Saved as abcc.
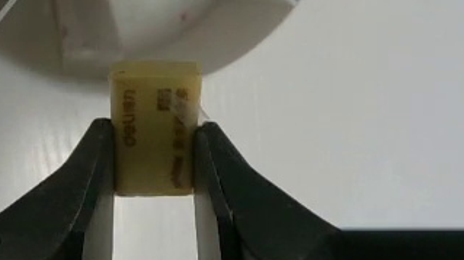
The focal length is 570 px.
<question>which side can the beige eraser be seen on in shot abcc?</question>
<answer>Left</answer>
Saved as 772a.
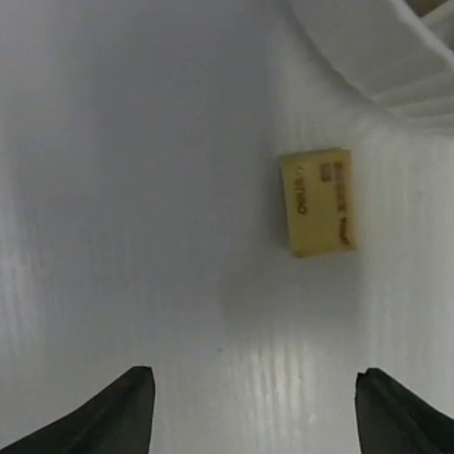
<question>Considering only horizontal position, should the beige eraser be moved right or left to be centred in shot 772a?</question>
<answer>Left</answer>
